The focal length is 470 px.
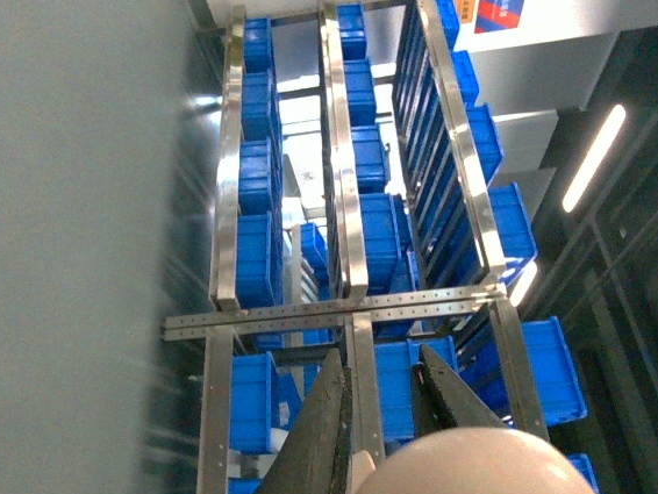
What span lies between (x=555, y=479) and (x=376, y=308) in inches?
73.54

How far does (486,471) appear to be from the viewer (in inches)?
2.42

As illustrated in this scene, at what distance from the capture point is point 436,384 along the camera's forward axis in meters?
0.081

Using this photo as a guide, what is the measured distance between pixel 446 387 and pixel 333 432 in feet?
0.073

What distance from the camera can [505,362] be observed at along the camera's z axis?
5.436 ft

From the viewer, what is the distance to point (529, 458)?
0.064 m

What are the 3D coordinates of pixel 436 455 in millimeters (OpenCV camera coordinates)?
(19, 37, 81)

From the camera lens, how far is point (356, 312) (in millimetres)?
1836

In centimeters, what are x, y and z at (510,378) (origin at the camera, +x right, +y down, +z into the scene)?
(64.6, 46.7, 162.8)

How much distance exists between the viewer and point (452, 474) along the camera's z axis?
0.073 meters

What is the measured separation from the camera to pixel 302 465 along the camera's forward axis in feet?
0.210

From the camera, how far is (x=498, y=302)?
5.682 feet

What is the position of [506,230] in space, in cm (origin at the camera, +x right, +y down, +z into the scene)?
(73.7, -6.9, 191.6)

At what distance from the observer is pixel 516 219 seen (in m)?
1.928
